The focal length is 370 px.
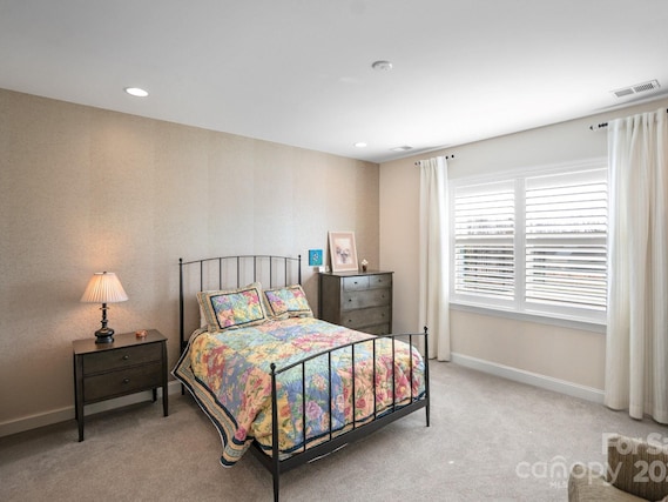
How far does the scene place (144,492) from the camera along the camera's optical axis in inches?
90.3

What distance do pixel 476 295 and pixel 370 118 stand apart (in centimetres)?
245

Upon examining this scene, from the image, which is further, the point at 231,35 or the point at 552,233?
the point at 552,233

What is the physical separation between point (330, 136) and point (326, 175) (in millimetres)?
838

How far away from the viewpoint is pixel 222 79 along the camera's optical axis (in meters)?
2.77

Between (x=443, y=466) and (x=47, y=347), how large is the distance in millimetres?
3292

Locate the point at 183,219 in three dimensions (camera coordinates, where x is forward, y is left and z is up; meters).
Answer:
(3.83, 1.54, 0.32)

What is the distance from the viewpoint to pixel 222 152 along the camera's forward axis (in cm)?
407

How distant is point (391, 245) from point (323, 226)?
112 cm

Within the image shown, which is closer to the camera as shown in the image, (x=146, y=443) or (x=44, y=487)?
(x=44, y=487)

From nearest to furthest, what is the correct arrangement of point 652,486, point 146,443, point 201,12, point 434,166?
point 652,486, point 201,12, point 146,443, point 434,166

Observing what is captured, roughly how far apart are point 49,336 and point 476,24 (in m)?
3.93

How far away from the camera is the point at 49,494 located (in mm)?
2299

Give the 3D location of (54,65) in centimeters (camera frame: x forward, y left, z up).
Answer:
(260, 191, 127)

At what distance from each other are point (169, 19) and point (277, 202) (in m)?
2.57

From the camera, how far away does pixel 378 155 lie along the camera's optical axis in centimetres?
511

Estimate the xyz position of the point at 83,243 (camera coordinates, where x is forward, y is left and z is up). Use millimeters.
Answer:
(3308, 2190, 61)

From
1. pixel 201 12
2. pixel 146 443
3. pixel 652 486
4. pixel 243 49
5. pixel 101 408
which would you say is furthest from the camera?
pixel 101 408

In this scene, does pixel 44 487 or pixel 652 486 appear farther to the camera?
pixel 44 487

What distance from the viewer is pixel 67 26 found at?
2.13 m

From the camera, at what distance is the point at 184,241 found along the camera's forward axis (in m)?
3.84

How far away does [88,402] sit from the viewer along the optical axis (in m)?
2.91

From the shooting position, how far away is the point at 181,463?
2.57 metres
